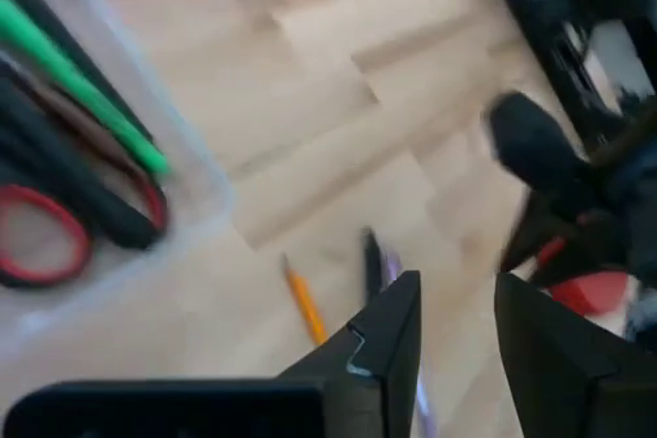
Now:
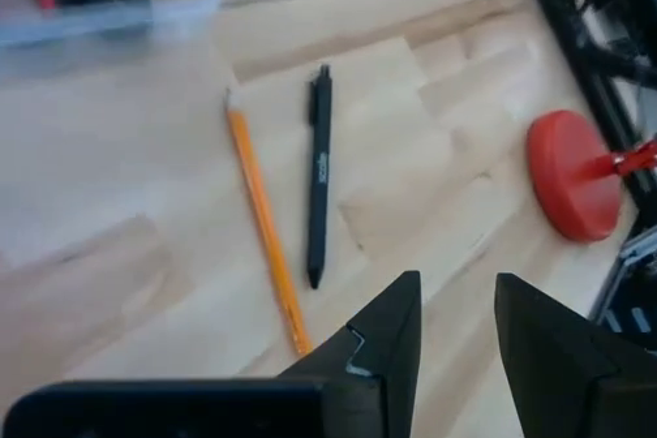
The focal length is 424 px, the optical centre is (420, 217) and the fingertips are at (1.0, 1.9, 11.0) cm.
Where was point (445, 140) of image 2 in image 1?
[454, 250]
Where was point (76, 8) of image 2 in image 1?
[136, 254]
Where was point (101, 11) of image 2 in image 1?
[153, 251]
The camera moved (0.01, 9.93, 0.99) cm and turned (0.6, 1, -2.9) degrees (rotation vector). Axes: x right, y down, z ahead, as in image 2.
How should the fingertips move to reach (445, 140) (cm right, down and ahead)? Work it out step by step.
Same point in image 1: (454, 250)
Lens distortion: small
Corrected for the turn = (454, 250) rotated by (-0.6, -1, 2.9) degrees = (445, 256)
Disparity in y = 256 - 140 = 116 px
Pixels from centre = 256 - 217 = 39 px
Depth = (focal length * move down - pixels from centre * move ahead) / disparity = (424 * 9.93 - 39 * 0.99) / 116 = (4210.32 - 38.61) / 116 = 4171.71 / 116 = 36.0 cm
Right of the camera = (x - centre x) * depth / focal length = (445 - 420) * 36.0 / 424 = 2.1 cm
Down from the camera = (y - centre y) * depth / focal length = (140 - 217) * 36.0 / 424 = -6.5 cm
Offset = (right, down, depth) - fingertips = (2.1, -6.5, 36.0) - (1.0, 1.9, 11.0) = (1.1, -8.4, 25.0) cm
Would the fingertips close on that exact spot? no
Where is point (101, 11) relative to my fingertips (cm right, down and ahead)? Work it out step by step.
Same point in image 1: (153, 251)
Lens distortion: small
Corrected for the turn = (153, 251) rotated by (-0.6, -1, 2.9) degrees = (141, 242)
Disparity in y = 242 - 11 = 231 px
Pixels from centre = 242 - 217 = 25 px
Depth = (focal length * move down - pixels from centre * move ahead) / disparity = (424 * 9.93 - 25 * 0.99) / 231 = (4210.32 - 24.75) / 231 = 4185.57 / 231 = 18.1 cm
Right of the camera: about -13.9 cm
Down from the camera: about -8.9 cm
Offset = (right, down, depth) - fingertips = (-13.9, -8.9, 18.1) - (1.0, 1.9, 11.0) = (-14.9, -10.8, 7.1) cm
Would the fingertips close on that exact spot? no
